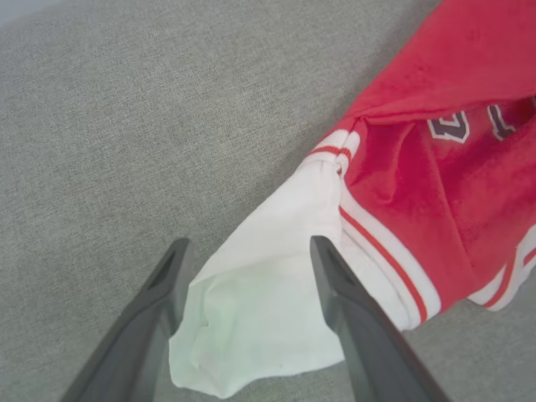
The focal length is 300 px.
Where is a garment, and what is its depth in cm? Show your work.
Location: (475, 162)
Edges: (355, 102), (484, 306)
Apparent span = √((484 − 355)² + (306 − 102)²) = 241 px
True span ≈ 14.1 cm
Depth = focal length × true span ÷ apparent span = 300 × 14.1 ÷ 241 = 17.6 cm
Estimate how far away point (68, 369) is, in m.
0.160
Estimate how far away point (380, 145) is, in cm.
16.8
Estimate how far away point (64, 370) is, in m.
0.160
